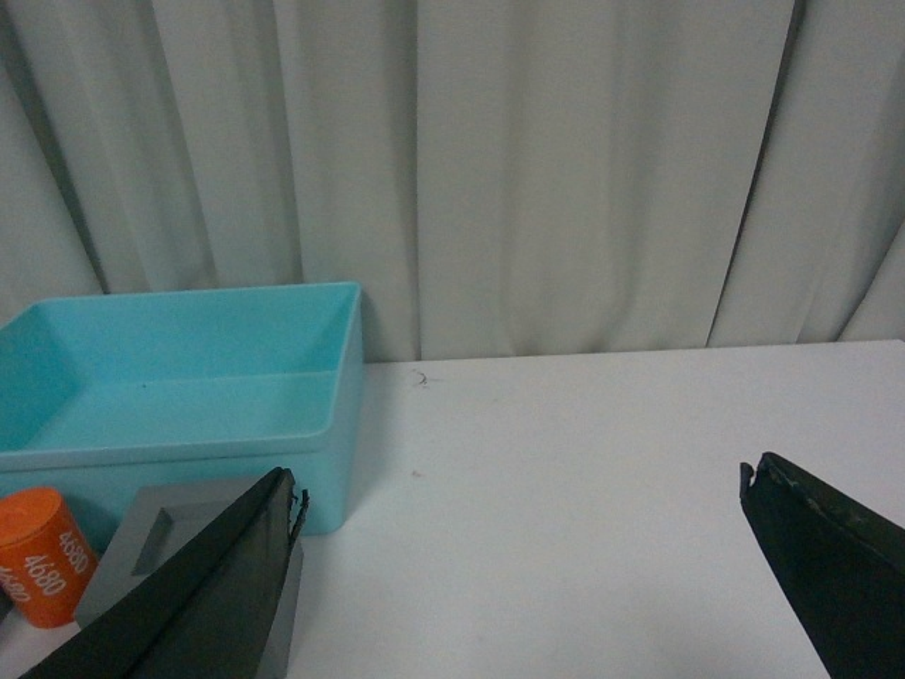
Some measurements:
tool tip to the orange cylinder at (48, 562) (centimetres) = 36
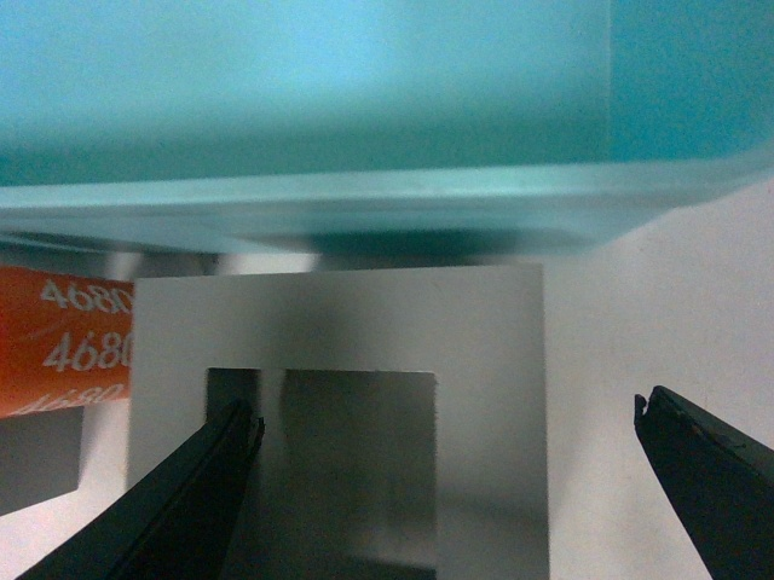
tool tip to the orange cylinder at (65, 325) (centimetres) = 11
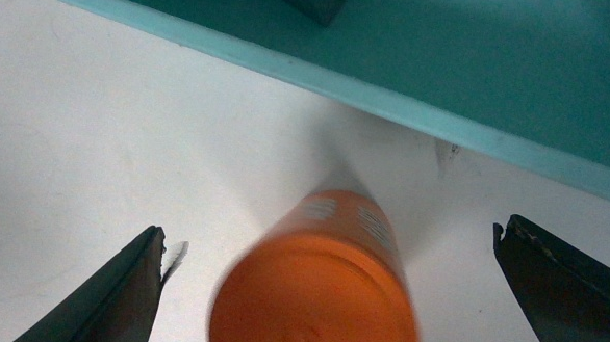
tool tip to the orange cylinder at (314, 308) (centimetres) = 2
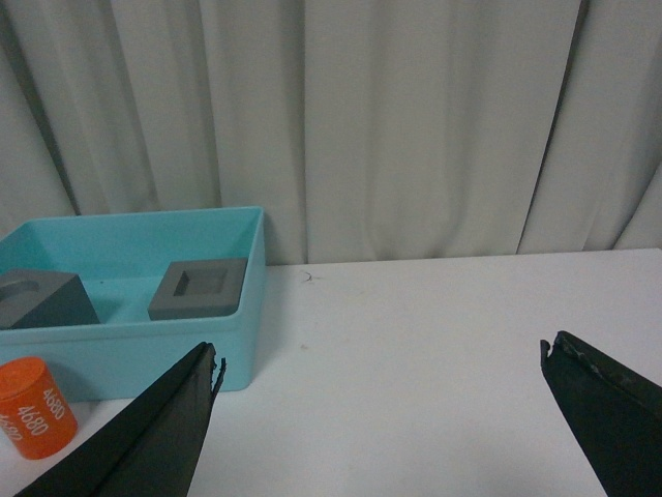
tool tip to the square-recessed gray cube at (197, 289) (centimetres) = 38
